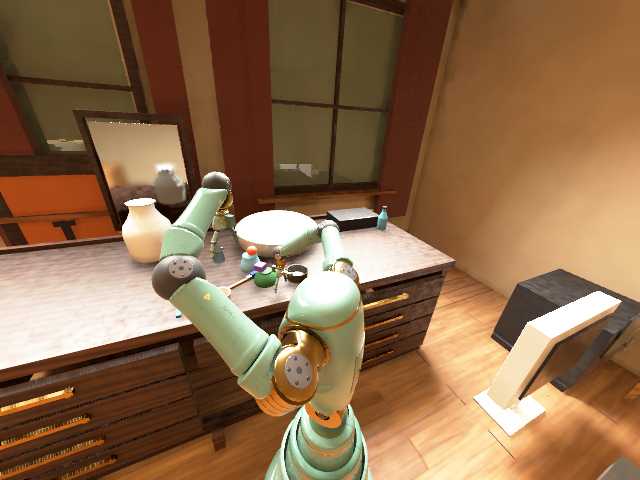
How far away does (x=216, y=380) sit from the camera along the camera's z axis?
151.6 cm

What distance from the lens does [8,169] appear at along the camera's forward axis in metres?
1.532

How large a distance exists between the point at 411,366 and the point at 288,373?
5.223 ft

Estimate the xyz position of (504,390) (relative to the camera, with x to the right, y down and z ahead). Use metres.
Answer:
(0.893, 0.728, 1.161)

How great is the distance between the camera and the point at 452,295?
2.416 metres

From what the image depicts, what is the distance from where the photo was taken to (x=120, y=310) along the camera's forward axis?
37.81 inches

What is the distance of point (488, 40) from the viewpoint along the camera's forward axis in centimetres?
227.4

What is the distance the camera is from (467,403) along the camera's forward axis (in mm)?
1468

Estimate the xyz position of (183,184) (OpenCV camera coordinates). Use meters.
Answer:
(-0.987, -0.401, 1.735)

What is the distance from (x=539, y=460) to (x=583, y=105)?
7.659 feet

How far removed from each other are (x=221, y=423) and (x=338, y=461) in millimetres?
872

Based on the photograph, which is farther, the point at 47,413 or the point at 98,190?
the point at 98,190

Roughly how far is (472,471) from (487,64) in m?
3.163

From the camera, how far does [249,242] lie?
1.345m

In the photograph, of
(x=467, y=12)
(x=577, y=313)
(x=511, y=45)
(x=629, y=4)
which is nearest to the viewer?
(x=577, y=313)

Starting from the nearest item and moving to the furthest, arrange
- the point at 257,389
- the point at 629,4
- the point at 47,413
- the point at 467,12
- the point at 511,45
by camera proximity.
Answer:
the point at 257,389, the point at 47,413, the point at 629,4, the point at 511,45, the point at 467,12

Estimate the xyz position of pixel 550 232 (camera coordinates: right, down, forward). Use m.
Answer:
(1.962, -0.064, 2.042)

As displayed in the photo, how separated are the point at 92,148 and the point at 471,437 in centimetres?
275.9

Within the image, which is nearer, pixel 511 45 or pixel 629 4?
pixel 629 4

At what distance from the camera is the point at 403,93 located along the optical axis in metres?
2.411

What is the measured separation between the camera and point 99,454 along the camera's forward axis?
0.961 metres

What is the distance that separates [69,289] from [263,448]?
118.1 centimetres
